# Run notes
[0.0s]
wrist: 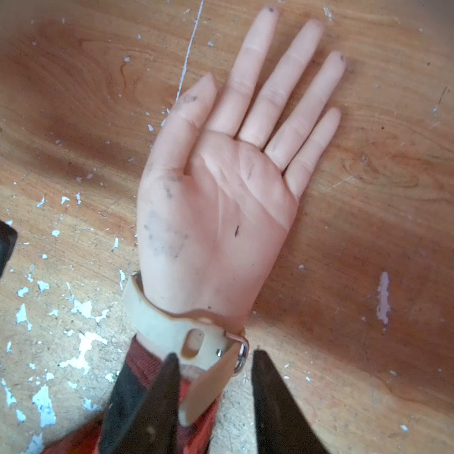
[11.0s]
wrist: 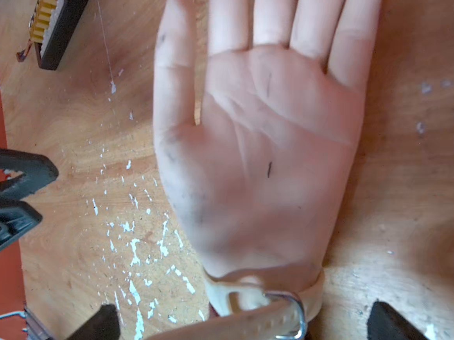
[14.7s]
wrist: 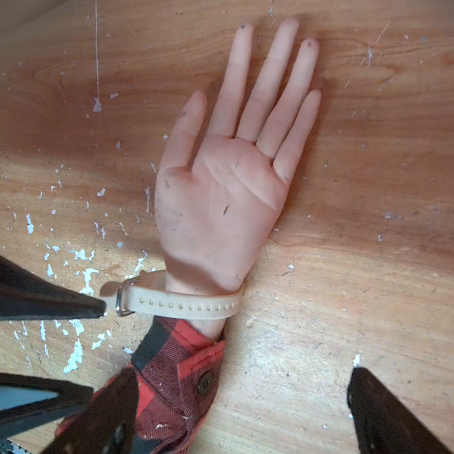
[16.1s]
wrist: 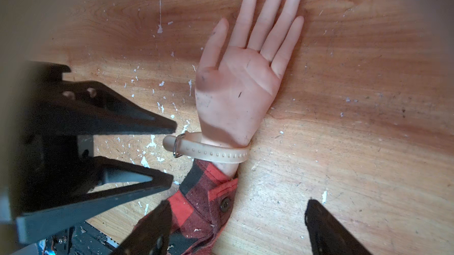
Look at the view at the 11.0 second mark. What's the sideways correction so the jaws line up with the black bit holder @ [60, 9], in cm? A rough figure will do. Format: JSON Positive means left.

{"left_cm": 21}

